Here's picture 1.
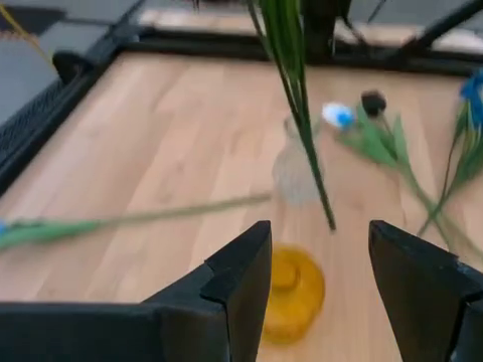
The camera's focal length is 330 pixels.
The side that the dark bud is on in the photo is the right.
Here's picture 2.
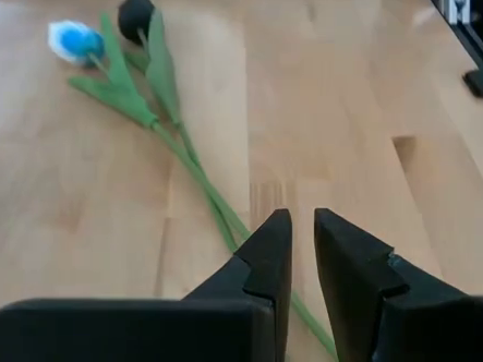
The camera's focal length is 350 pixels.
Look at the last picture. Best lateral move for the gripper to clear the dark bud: right.
